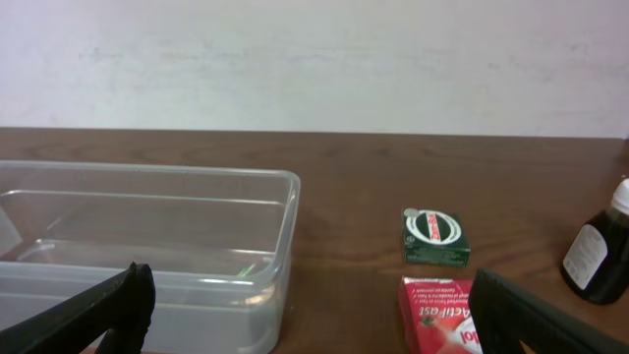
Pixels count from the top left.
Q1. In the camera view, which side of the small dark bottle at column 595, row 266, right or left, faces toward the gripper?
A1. left

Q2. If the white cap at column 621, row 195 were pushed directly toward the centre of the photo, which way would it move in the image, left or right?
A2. left

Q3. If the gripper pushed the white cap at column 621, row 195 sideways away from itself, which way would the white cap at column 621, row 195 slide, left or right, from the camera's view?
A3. right

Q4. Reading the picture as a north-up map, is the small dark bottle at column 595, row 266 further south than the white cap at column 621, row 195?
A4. yes

